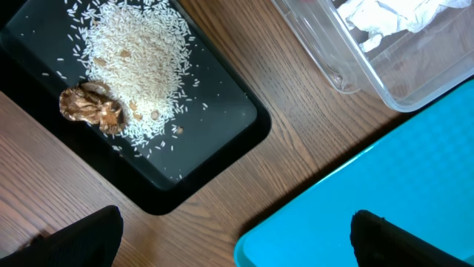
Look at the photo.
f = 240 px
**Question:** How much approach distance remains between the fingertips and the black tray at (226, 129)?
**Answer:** 19.7 centimeters

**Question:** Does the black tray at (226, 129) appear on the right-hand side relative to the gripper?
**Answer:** nope

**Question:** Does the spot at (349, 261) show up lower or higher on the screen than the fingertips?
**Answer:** lower

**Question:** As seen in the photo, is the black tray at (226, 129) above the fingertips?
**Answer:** yep

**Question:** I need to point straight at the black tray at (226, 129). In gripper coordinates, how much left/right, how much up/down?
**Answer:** left by 1.5 centimeters, then down by 5.2 centimeters

